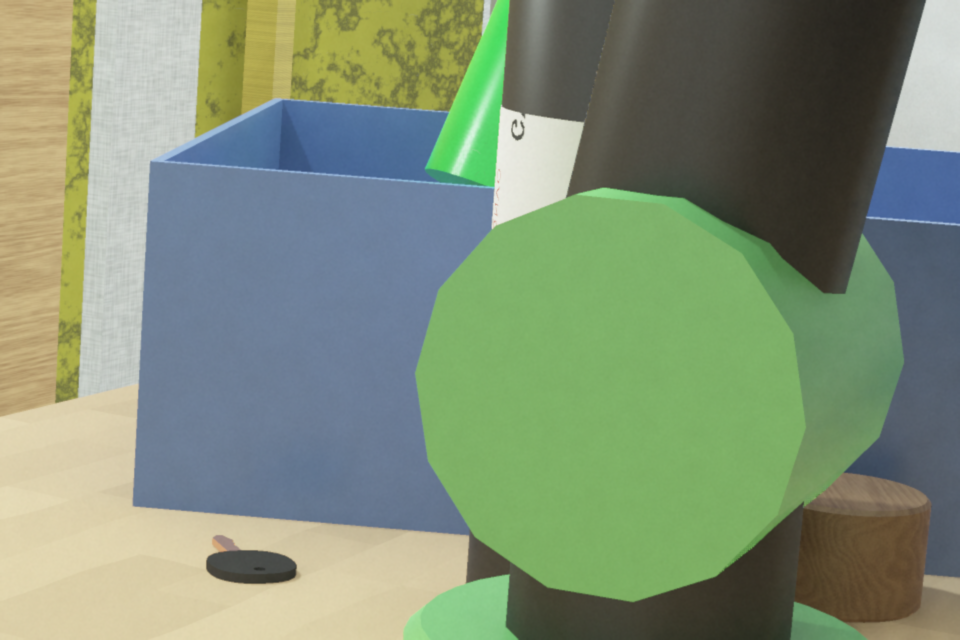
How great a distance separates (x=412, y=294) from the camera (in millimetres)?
816

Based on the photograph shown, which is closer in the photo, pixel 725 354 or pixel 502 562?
pixel 725 354

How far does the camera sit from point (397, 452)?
826mm

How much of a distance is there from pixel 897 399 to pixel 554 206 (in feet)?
0.973

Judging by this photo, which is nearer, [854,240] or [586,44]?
[854,240]

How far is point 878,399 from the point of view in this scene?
23.98 inches

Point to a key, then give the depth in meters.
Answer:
(248,564), 0.760 meters

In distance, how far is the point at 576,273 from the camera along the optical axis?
0.548m

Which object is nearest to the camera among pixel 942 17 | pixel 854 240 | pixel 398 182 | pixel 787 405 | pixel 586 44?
pixel 787 405

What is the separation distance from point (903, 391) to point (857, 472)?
0.032 metres

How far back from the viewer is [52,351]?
5.038ft

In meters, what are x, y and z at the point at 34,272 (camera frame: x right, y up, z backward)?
(-0.278, 0.030, -1.507)

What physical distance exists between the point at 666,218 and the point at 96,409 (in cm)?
49.1

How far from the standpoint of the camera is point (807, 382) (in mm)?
538

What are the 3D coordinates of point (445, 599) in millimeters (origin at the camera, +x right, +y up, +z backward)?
(-9, -72, -624)

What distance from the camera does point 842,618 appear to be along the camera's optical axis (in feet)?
2.480

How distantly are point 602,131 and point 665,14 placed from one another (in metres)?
0.033

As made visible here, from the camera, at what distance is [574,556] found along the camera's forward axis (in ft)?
1.829
